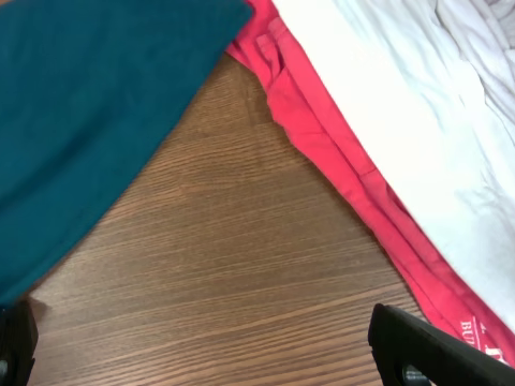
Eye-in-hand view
Query: Left or right of the gripper: the cloth near (462, 153)?
Result: Right
Query: how far till the fingertips are even with the cloth near (462, 153)
Result: 7.3 inches
